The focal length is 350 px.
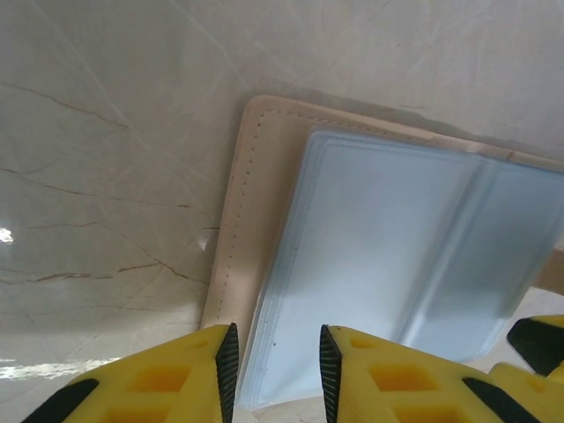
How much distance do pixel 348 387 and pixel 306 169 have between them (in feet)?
0.170

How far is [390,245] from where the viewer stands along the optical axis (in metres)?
0.114

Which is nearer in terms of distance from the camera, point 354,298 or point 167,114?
point 167,114

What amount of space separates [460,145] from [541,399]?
84 mm

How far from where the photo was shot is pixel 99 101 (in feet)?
0.230

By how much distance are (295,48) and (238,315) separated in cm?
7.6

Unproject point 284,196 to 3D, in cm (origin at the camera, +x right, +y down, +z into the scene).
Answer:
(0.2, -0.4, 9.3)

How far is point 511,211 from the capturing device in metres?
0.133

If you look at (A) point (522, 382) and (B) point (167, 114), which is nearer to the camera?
(B) point (167, 114)

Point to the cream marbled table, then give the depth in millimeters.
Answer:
(105, 176), 77 millimeters

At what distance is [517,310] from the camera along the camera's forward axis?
0.624ft

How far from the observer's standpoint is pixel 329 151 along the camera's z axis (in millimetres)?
91

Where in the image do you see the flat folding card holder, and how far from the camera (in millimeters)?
[379, 256], 114 millimeters

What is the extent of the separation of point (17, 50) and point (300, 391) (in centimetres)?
13.4

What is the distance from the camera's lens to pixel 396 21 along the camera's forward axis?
88mm

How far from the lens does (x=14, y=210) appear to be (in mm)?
73

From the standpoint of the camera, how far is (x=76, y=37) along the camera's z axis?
0.211 ft

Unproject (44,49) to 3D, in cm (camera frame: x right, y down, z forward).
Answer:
(-4.3, -3.0, 6.3)

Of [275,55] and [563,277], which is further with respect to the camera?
[563,277]
